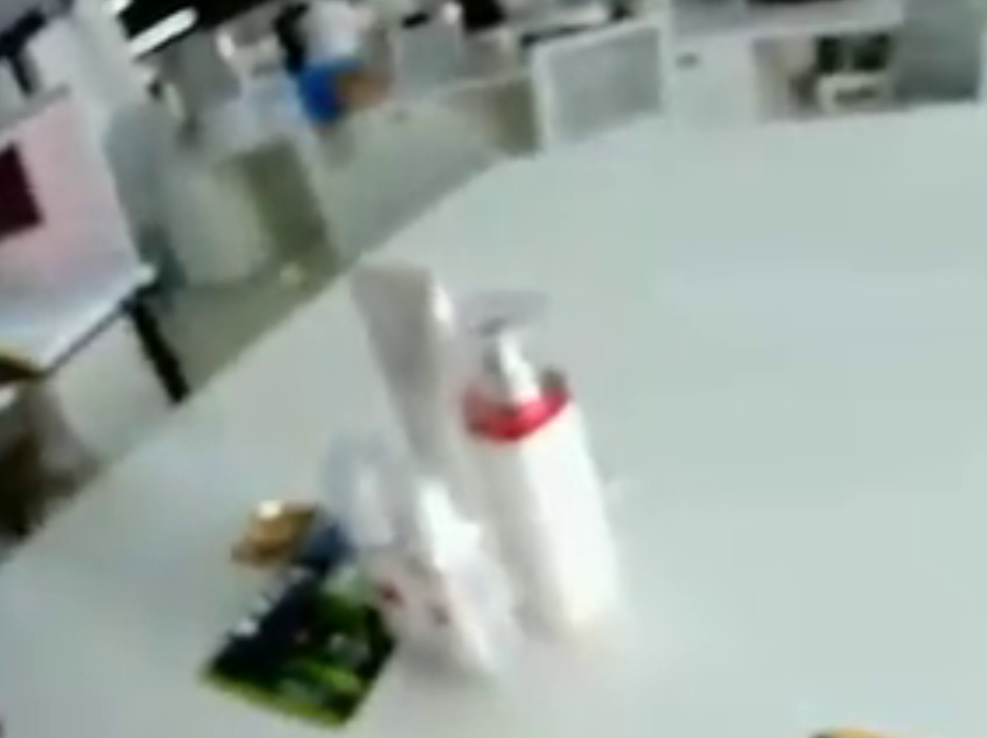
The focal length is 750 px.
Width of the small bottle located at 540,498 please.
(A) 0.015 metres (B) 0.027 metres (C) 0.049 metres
(C) 0.049 metres
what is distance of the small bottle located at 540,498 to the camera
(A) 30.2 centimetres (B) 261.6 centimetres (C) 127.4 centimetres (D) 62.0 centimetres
(A) 30.2 centimetres
